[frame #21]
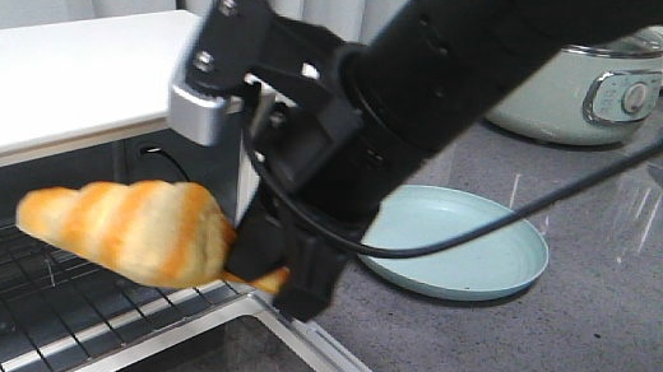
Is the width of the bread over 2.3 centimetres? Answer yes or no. yes
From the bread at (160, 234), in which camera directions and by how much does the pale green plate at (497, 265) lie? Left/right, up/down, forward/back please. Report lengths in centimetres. right 28.9, down 1.6, forward 29.3
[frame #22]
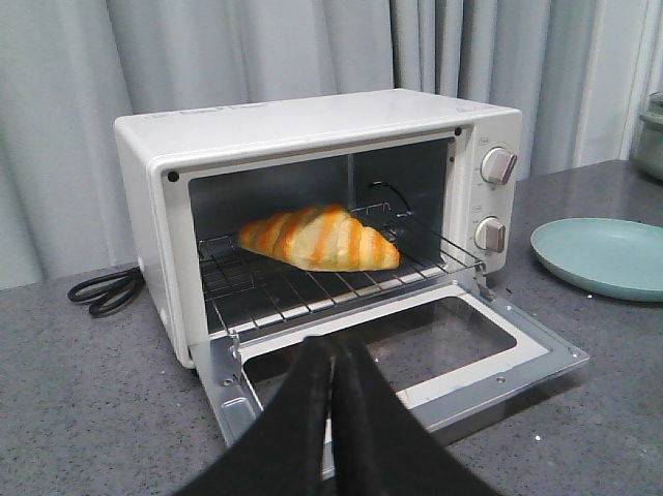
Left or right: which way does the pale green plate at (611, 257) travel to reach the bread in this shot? left
